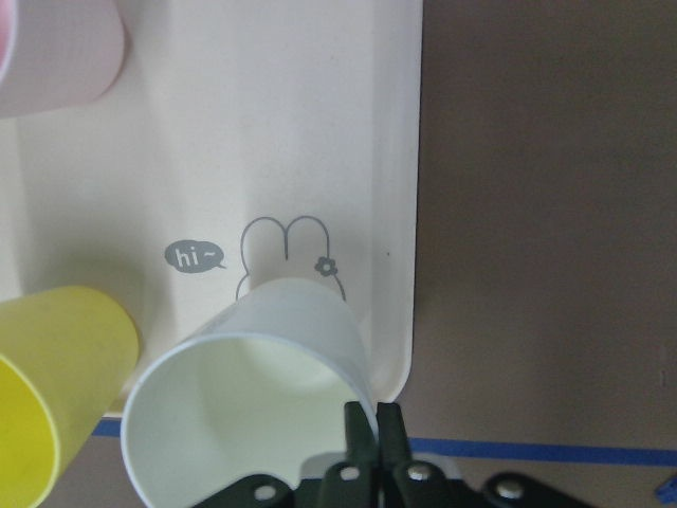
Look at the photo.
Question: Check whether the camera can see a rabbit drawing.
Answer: yes

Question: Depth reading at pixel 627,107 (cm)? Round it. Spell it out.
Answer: twenty-one centimetres

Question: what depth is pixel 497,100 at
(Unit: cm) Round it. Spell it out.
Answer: twenty-one centimetres

